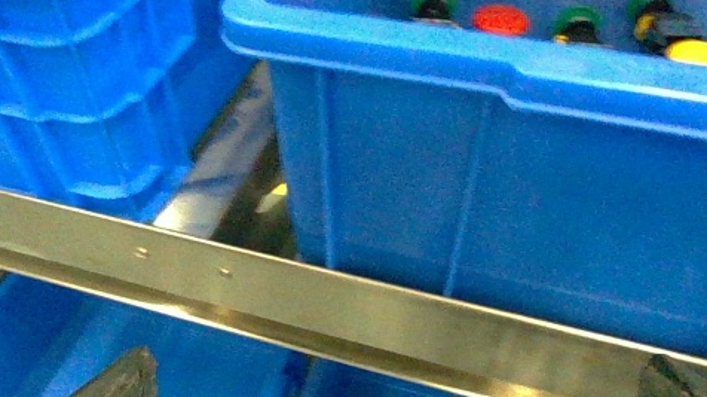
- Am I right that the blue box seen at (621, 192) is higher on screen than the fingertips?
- yes
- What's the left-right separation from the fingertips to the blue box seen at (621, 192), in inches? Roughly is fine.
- right 4 in
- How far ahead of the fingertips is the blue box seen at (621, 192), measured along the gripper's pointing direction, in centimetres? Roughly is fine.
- 13 cm
